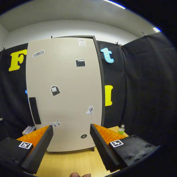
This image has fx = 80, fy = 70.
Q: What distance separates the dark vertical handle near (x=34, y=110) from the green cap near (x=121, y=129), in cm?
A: 78.4 centimeters
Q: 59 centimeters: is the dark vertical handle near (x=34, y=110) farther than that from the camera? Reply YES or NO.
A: NO
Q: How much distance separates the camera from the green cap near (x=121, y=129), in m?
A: 0.667 meters
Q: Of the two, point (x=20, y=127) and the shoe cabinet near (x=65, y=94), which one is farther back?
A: point (x=20, y=127)
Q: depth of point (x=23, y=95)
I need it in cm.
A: 63.2 centimeters
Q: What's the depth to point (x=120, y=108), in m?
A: 1.269 meters
